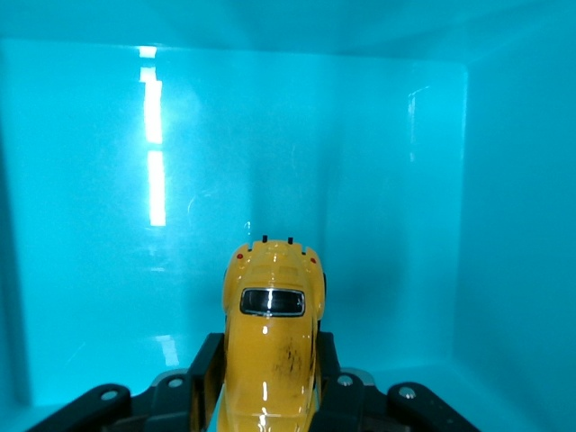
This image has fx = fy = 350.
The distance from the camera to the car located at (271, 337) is 0.14 meters.
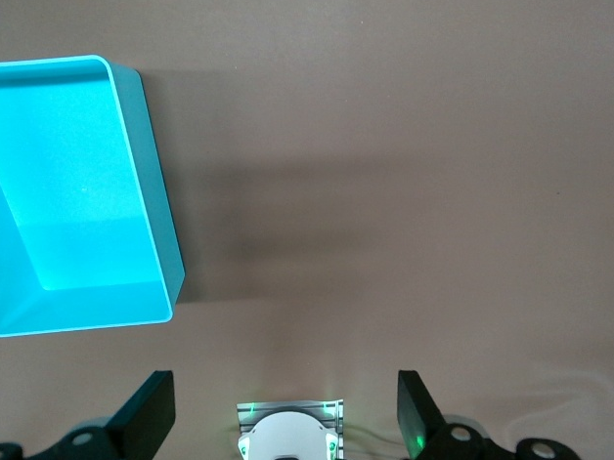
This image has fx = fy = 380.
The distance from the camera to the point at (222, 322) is 0.62 meters.
